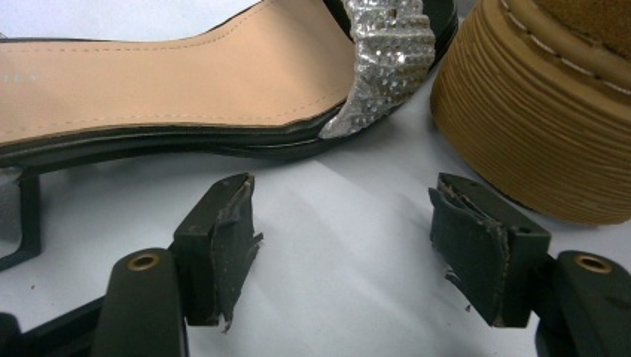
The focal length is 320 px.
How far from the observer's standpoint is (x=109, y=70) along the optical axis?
0.098 metres

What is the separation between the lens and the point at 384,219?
110mm

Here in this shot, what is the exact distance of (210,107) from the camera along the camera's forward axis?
4.08 inches

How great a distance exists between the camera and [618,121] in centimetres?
7.4

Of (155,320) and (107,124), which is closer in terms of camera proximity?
(155,320)

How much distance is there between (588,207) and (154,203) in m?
0.138

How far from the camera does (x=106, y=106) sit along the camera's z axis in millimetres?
89

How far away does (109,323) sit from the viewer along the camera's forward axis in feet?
0.159

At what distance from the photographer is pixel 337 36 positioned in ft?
0.439

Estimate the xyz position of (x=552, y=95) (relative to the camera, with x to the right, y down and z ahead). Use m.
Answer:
(0.059, -0.020, 0.080)

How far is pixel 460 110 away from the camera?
0.340 feet

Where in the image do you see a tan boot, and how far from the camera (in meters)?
[536,112], 0.084 meters

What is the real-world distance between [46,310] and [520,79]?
150 mm

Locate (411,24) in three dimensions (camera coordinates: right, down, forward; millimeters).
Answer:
(28, -45, 95)

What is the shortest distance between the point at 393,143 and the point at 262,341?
0.082 m

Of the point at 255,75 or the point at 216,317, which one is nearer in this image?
the point at 216,317

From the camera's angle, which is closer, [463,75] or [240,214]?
[240,214]

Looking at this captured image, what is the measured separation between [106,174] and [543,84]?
143 mm
